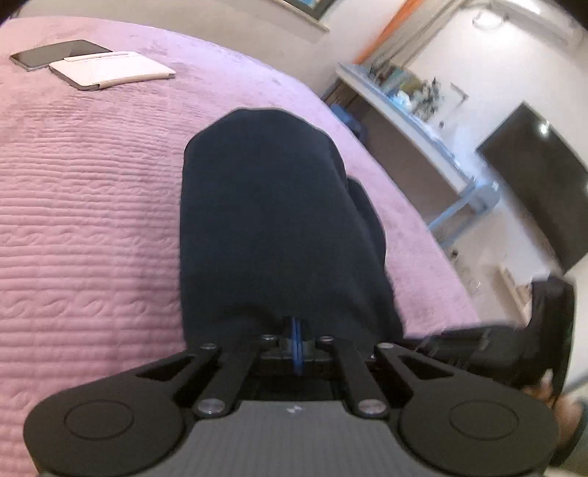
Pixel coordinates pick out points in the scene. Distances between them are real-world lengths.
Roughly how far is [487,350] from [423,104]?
214.0 centimetres

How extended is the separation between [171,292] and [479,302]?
1809mm

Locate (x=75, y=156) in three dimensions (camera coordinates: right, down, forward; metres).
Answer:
(-0.258, -0.116, 0.218)

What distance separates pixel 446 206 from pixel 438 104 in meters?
0.816

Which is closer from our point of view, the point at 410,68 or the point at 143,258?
the point at 143,258

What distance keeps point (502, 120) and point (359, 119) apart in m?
1.212

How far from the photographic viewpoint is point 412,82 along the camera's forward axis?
5.570 ft

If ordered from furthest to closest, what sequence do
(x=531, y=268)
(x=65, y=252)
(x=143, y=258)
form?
(x=531, y=268) > (x=143, y=258) > (x=65, y=252)

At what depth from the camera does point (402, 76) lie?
1718 mm

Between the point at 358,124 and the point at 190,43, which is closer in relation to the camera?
the point at 190,43

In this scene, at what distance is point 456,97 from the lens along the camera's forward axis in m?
1.554

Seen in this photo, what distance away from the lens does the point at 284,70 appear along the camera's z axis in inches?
66.20

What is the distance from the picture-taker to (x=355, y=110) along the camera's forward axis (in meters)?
2.078

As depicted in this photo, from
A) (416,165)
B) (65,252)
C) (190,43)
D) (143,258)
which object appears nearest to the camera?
(65,252)

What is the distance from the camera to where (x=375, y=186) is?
72.8 centimetres

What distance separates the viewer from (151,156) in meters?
0.289

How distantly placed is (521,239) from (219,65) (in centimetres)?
177.5

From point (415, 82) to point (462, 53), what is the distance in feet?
1.731

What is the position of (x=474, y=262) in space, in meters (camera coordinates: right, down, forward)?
(1.108, 0.026, 1.536)

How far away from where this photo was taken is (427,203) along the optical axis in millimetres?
1770

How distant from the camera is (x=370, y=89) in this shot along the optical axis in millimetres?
1539

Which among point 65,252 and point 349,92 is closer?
point 65,252

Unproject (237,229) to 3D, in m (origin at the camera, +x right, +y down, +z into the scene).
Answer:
(-0.041, -0.018, 0.170)
